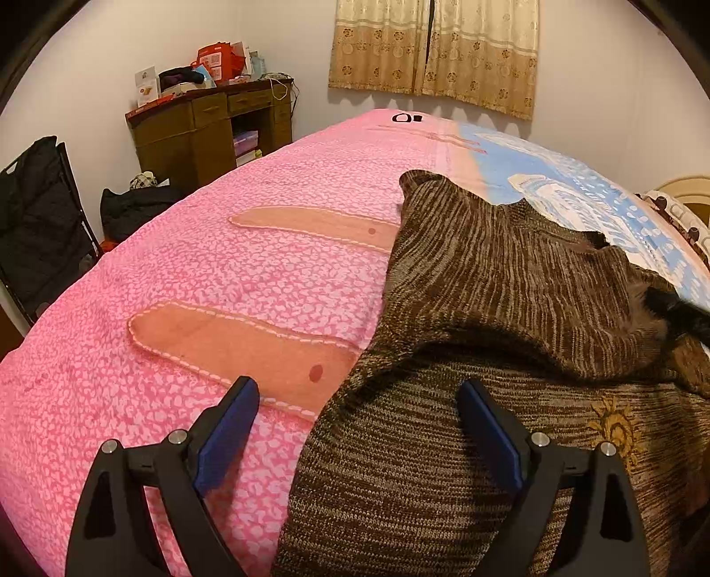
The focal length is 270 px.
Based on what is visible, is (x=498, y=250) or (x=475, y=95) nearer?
(x=498, y=250)

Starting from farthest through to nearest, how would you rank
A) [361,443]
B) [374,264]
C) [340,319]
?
[374,264], [340,319], [361,443]

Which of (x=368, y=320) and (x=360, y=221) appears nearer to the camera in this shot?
(x=368, y=320)

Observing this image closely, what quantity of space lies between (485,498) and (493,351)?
70 mm

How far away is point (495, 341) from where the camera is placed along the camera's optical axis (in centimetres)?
11.7

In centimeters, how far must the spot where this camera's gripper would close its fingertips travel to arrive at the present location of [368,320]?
2.9

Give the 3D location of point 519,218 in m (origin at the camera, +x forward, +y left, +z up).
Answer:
(0.230, -0.163, 0.088)

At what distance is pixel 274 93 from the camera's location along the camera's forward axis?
138.7 centimetres

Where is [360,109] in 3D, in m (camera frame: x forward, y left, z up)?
(1.637, -0.020, 1.448)

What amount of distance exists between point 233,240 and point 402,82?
1.920m

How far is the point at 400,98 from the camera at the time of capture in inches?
59.40

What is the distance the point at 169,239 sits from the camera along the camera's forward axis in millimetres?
192

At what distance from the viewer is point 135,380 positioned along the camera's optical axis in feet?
0.334

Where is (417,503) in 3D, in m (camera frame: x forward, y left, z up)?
(0.076, -0.021, -0.069)

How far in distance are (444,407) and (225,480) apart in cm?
9.3

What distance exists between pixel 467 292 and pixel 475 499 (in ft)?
0.337

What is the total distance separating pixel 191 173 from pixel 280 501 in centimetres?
153.0

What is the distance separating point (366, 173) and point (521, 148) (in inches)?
27.81

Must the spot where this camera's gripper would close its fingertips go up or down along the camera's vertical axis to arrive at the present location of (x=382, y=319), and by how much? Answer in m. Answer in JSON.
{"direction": "up", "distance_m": 0.028}

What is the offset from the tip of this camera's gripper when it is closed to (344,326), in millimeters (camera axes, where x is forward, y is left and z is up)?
(2, 6, 25)

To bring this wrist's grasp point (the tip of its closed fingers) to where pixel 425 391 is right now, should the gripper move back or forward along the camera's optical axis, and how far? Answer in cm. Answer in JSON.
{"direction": "back", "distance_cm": 2.2}

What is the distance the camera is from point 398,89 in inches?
55.77

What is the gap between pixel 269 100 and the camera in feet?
4.505

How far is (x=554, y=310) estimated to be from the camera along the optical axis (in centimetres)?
13.9

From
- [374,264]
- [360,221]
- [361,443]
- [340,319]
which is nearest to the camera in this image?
[361,443]

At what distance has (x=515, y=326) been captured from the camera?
116mm

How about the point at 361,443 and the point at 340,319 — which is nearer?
the point at 361,443
